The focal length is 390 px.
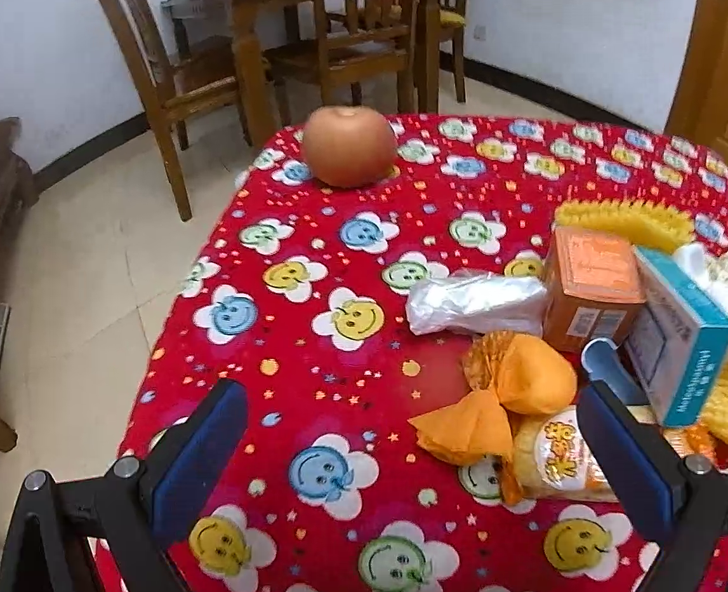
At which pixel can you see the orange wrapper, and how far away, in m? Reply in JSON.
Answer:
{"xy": [509, 390], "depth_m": 0.146}

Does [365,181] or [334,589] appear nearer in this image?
[334,589]

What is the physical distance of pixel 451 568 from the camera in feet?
0.41

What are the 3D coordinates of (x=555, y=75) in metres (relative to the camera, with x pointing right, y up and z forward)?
(0.913, 1.078, 1.522)

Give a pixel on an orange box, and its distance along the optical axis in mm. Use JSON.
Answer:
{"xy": [595, 287], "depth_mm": 155}

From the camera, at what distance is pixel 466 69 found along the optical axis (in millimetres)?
1933

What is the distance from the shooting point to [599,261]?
16.4 cm

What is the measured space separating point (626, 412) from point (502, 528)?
0.09 m

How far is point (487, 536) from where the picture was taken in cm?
13.2

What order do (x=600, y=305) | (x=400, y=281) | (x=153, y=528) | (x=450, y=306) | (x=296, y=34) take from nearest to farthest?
(x=153, y=528) → (x=600, y=305) → (x=450, y=306) → (x=400, y=281) → (x=296, y=34)

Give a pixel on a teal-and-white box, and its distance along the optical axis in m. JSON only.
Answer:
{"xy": [683, 338], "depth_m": 0.108}

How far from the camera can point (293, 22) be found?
1909 mm

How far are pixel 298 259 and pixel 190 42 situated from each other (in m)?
2.20

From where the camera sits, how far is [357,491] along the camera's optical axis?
0.498 ft

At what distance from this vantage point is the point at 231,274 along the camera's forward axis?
0.798 feet

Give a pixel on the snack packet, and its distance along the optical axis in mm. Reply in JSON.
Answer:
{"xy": [560, 462], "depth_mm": 130}

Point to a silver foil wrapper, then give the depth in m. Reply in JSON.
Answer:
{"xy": [475, 302], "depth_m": 0.181}

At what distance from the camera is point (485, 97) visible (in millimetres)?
1759

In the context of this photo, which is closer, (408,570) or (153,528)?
(153,528)

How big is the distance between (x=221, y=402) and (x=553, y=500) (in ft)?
0.45

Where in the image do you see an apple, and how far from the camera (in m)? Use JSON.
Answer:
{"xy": [350, 145], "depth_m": 0.273}

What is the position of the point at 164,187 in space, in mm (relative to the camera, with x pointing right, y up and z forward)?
(-865, 442, 1471)

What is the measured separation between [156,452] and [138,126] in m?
2.50
